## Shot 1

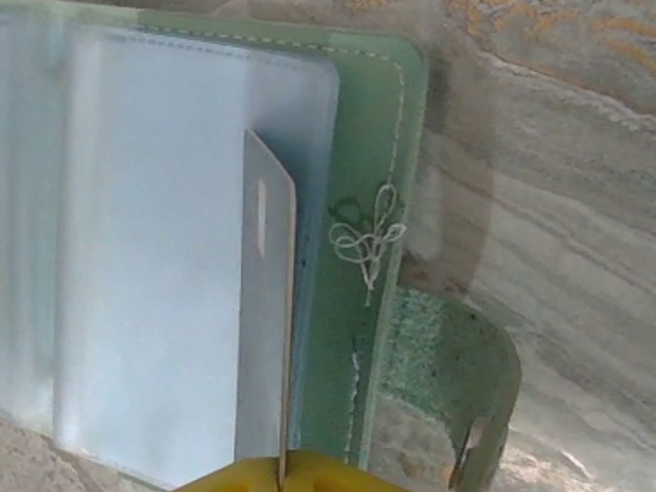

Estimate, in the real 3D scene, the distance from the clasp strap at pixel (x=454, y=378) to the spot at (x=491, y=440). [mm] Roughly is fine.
The 3D distance between the clasp strap at pixel (x=454, y=378) and the spot at (x=491, y=440) comes to 12 millimetres.
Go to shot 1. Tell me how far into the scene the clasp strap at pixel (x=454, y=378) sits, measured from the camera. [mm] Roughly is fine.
The depth of the clasp strap at pixel (x=454, y=378) is 122 millimetres.
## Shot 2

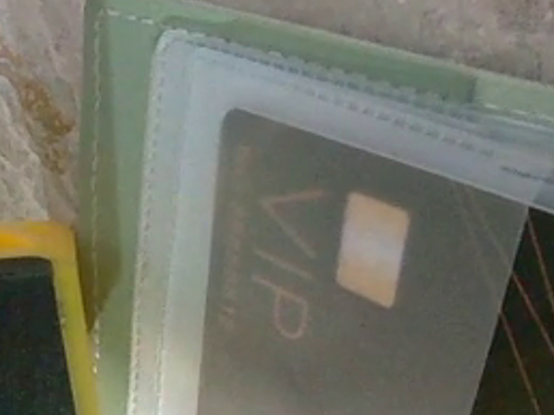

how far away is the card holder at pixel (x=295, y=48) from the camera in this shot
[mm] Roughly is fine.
In camera coordinates, the card holder at pixel (x=295, y=48) has a depth of 109 millimetres.
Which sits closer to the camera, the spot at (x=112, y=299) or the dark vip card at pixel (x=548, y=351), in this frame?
In this photo, of the spot at (x=112, y=299) and the dark vip card at pixel (x=548, y=351), the one closer to the camera is the dark vip card at pixel (x=548, y=351).
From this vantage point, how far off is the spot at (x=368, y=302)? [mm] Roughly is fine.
The spot at (x=368, y=302) sits 105 millimetres from the camera.
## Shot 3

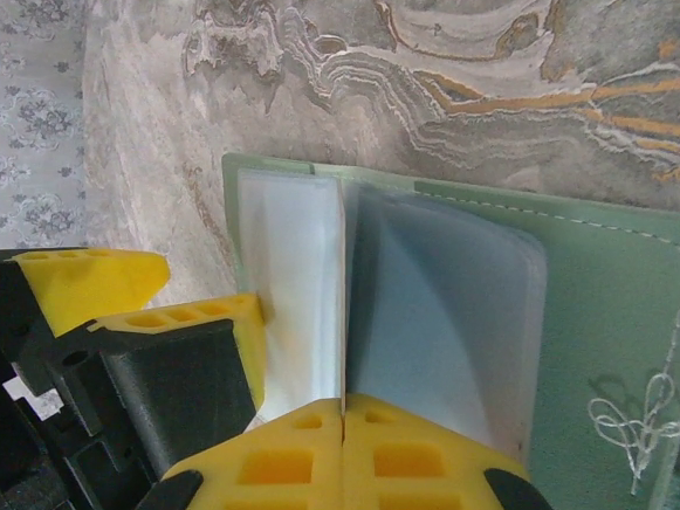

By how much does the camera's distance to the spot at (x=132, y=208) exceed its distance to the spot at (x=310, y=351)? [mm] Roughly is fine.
From the camera, the spot at (x=132, y=208) is more distant than the spot at (x=310, y=351) by 185 millimetres.
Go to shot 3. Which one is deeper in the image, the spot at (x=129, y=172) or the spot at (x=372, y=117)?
In terms of distance to the camera, between the spot at (x=372, y=117) and the spot at (x=129, y=172) the larger belongs to the spot at (x=129, y=172).
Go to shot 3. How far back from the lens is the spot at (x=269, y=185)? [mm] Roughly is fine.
The distance between the lens and the spot at (x=269, y=185) is 162 millimetres.
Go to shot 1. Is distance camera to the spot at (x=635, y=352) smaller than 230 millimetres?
yep
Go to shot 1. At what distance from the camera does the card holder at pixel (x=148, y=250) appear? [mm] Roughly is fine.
Along the camera's viewing axis, the card holder at pixel (x=148, y=250) is 133 millimetres out.
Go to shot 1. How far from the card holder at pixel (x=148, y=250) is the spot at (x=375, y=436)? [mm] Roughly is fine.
Straight-line distance, the spot at (x=375, y=436) to the card holder at pixel (x=148, y=250): 56 millimetres.
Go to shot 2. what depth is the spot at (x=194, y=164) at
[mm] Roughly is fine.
The scene depth at the spot at (x=194, y=164) is 121 millimetres.
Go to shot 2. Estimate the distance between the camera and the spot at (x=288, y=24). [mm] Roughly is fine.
The camera is separated from the spot at (x=288, y=24) by 110 millimetres.
